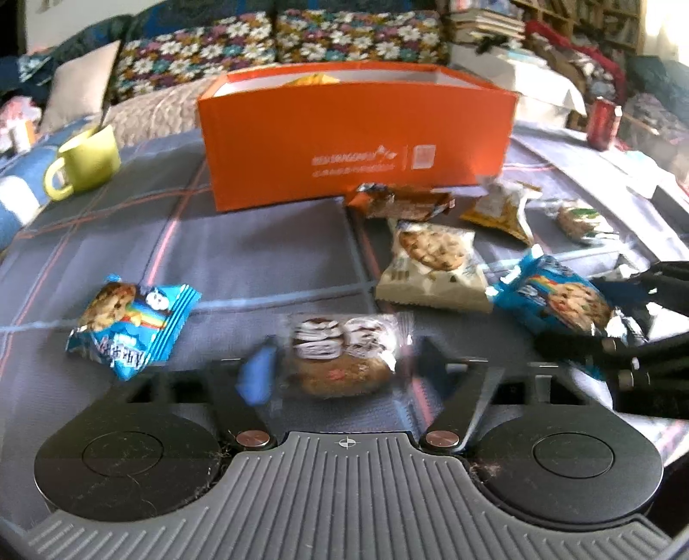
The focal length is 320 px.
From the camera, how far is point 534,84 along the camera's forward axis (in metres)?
0.875

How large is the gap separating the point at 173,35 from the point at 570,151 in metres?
1.531

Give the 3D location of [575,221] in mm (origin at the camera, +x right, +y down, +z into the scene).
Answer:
(208, -46, 244)

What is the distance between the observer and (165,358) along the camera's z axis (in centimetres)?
14.9

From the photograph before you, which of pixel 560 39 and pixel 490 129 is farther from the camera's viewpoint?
pixel 560 39

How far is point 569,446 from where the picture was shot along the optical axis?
49 millimetres

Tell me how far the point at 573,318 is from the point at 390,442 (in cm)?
15.0

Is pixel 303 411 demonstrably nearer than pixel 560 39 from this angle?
Yes

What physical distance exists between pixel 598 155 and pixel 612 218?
12.77 inches

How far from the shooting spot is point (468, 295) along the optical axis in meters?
0.177

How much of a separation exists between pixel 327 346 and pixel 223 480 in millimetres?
87

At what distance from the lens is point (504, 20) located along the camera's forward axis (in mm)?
1023

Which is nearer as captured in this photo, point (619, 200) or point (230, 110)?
point (230, 110)

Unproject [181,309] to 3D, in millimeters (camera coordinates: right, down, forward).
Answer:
(-98, 22, 165)

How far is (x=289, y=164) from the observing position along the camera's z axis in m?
0.251

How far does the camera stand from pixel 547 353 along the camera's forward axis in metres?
0.155

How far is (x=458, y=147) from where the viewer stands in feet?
0.904

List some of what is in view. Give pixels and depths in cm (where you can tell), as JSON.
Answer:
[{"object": "red can", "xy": [603, 123], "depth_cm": 47.5}, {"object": "yellow-green mug", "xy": [86, 160], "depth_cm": 30.3}, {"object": "open orange box", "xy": [358, 142], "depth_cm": 25.2}, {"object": "clear-wrapped iced cookie packet", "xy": [340, 345]}]
